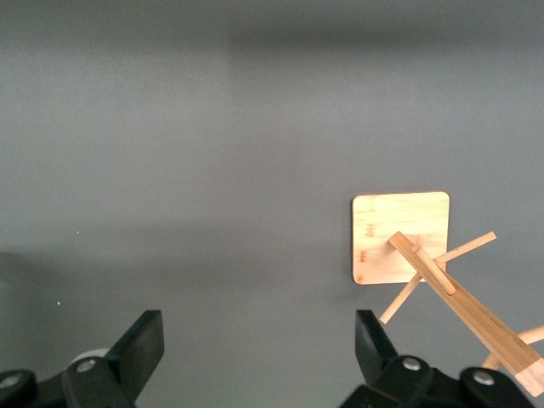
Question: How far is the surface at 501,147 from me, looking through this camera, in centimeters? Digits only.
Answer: 53.8

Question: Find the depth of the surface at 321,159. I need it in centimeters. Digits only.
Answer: 55.1

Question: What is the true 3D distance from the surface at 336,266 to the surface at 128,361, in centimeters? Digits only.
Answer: 50.1

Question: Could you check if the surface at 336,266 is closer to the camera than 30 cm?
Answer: No

